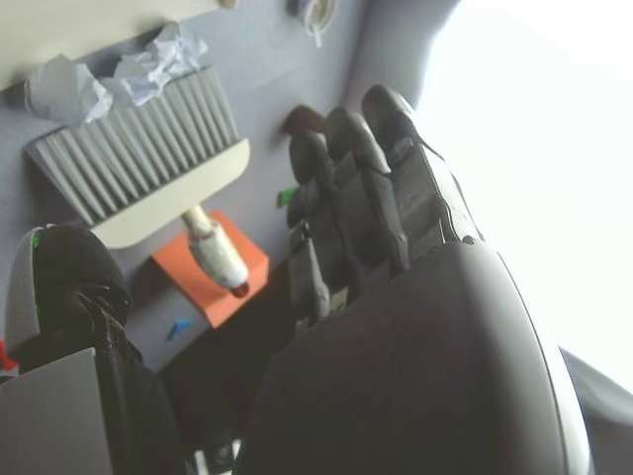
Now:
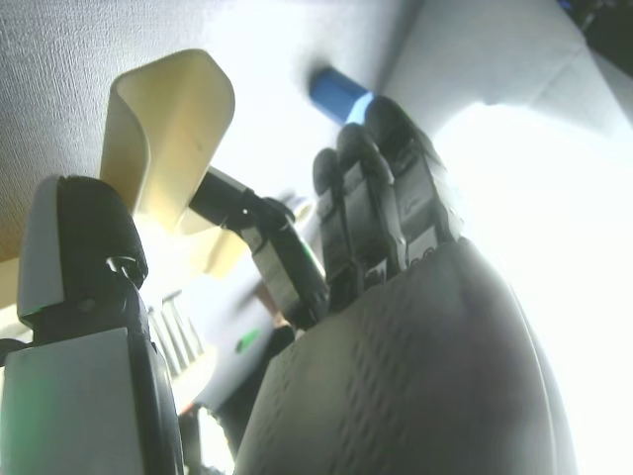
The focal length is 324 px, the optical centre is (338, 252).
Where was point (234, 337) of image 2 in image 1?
[272, 186]
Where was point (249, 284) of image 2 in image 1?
[277, 114]
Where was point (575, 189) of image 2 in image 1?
out of view
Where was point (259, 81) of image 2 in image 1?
out of view
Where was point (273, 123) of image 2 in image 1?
out of view
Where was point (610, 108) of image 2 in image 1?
out of view
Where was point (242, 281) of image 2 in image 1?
[268, 105]
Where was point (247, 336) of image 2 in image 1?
[286, 192]
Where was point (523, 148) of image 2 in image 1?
out of view
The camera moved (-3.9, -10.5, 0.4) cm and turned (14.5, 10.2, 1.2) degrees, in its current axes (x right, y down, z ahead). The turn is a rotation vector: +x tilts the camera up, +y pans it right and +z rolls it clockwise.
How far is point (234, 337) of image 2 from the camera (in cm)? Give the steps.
In image 1: (272, 186)
Lens distortion: small
Corrected for the turn = (272, 186) rotated by (-14.5, -10.2, -1.2) degrees = (210, 270)
Disparity in y = 270 - 337 = -67 px
Pixels from centre = 270 - 252 = 18 px
Depth = (focal length × move down - pixels from centre × move ahead) / disparity = (324 × (-10.5) - 18 × 0.4) / (-67) = (-3402 - 7.2) / (-67) = -3409.2 / (-67) = 50.9 cm
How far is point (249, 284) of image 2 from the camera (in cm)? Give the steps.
In image 1: (277, 114)
Lens distortion: small
Corrected for the turn = (277, 114) rotated by (-14.5, -10.2, -1.2) degrees = (219, 201)
Disparity in y = 201 - 284 = -83 px
Pixels from centre = 201 - 252 = -51 px
Depth = (focal length × move down - pixels from centre × move ahead) / disparity = (324 × (-10.5) - (-51) × 0.4) / (-83) = (-3402 - (-20.4)) / (-83) = -3381.6 / (-83) = 40.7 cm
